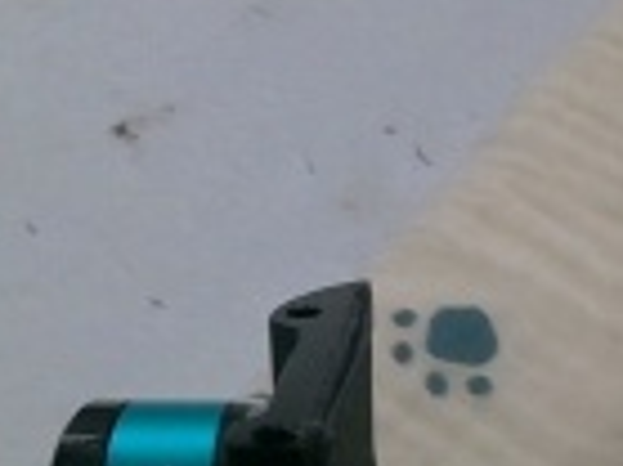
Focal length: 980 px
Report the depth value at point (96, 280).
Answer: 18 cm
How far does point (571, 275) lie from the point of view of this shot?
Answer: 14 cm
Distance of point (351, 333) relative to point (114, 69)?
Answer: 14 cm
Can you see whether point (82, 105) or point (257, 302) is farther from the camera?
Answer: point (82, 105)
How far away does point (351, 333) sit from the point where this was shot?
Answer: 9 cm
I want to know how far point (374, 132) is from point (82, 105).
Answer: 6 cm
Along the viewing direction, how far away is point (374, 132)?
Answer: 19 cm
